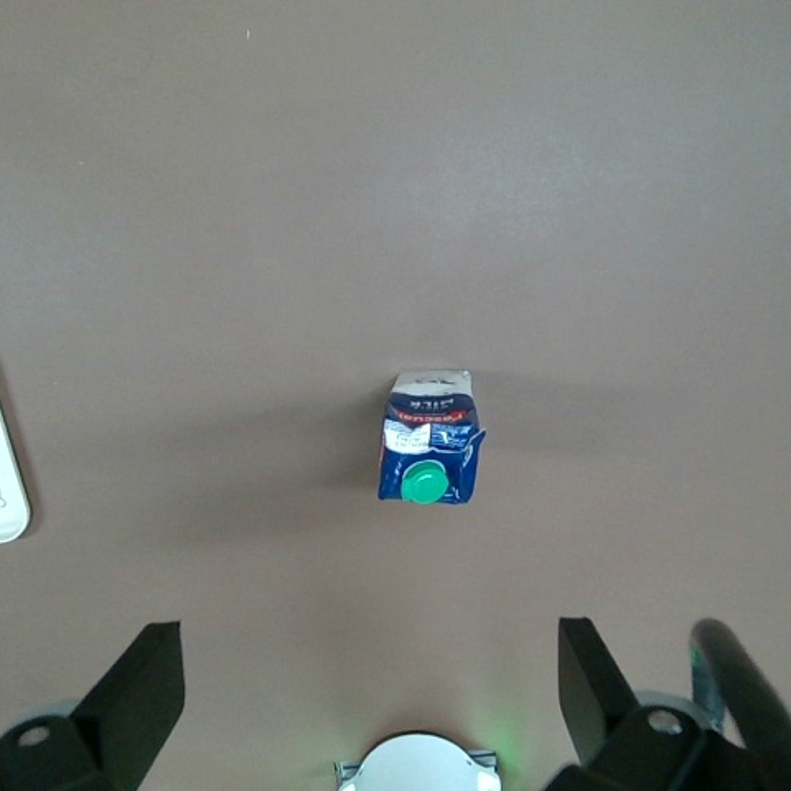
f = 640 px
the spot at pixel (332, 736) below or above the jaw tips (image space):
below
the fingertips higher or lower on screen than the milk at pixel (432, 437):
lower
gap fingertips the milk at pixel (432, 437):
296 mm
